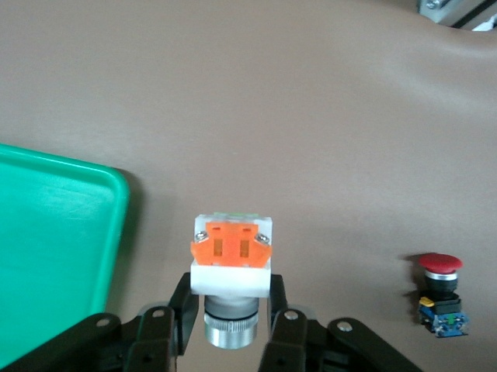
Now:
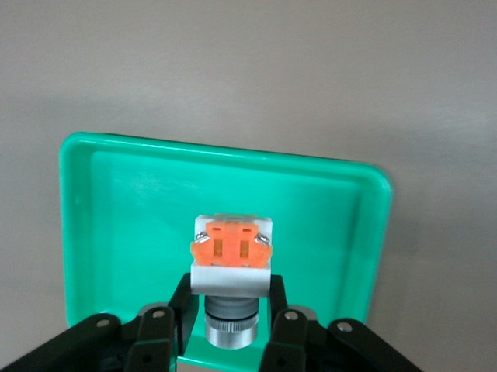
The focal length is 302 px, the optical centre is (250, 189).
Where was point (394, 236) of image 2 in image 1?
[142, 244]
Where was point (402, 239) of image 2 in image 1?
[149, 247]
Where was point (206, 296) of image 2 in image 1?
moved
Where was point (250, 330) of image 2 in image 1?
moved
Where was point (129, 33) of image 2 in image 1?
out of view
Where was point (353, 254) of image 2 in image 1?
[100, 259]
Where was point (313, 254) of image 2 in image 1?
[62, 258]
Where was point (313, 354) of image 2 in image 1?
on the gripper
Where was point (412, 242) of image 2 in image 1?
[159, 250]
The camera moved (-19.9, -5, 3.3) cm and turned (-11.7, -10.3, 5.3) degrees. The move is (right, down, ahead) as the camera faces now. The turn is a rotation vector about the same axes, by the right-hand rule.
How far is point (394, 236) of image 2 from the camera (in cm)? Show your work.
Same point in image 1: (142, 244)
Lens distortion: small
With the camera's turn undone = (142, 244) rotated by (11.7, 10.3, -5.3) degrees = (204, 187)
Shift in x = 204 − 394 = -190 px
Pixels from centre = 204 − 250 = -46 px
Depth = (focal length × move right − pixels from centre × move ahead) / shift = (302 × (-19.9) − (-46) × 3.3) / (-190) = (-6009.8 − (-151.8)) / (-190) = -5858 / (-190) = 30.8 cm
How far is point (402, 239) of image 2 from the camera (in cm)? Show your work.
Same point in image 1: (149, 247)
Lens distortion: small
With the camera's turn undone = (149, 247) rotated by (11.7, 10.3, -5.3) degrees = (211, 190)
Shift in x = 211 − 402 = -191 px
Pixels from centre = 211 − 250 = -39 px
Depth = (focal length × move right − pixels from centre × move ahead) / shift = (302 × (-19.9) − (-39) × 3.3) / (-191) = (-6009.8 − (-128.7)) / (-191) = -5881.1 / (-191) = 30.8 cm
